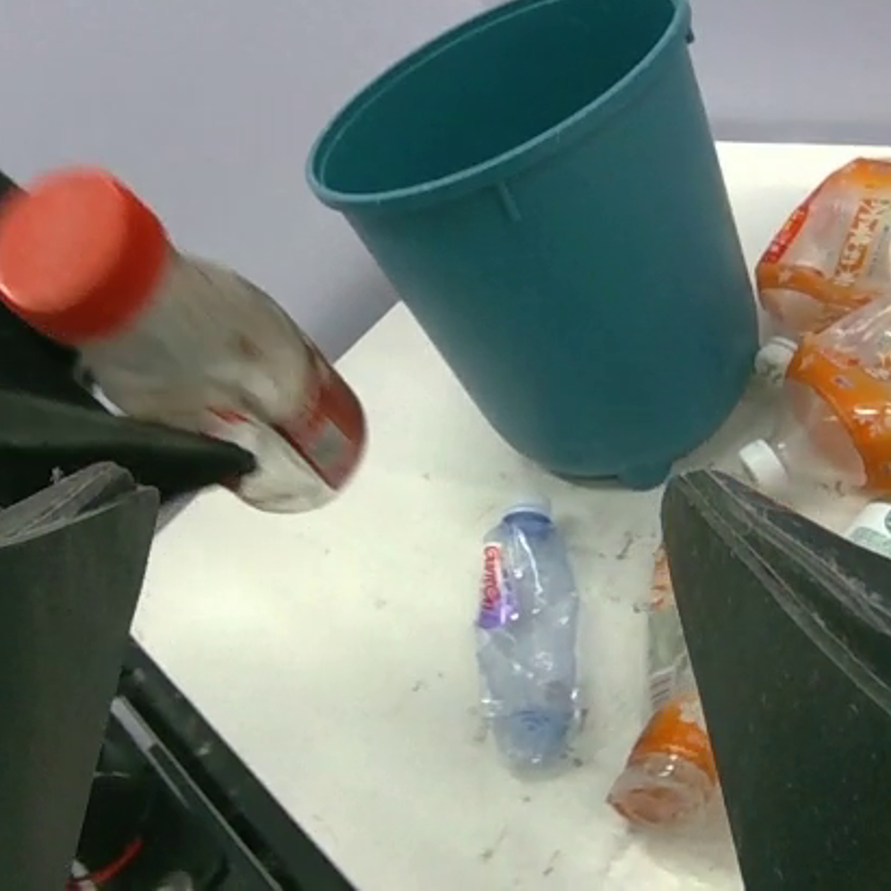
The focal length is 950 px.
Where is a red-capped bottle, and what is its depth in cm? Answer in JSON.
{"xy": [202, 360], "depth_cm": 26.7}
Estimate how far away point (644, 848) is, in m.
0.46
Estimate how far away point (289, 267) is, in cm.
94.5
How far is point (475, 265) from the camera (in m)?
0.52
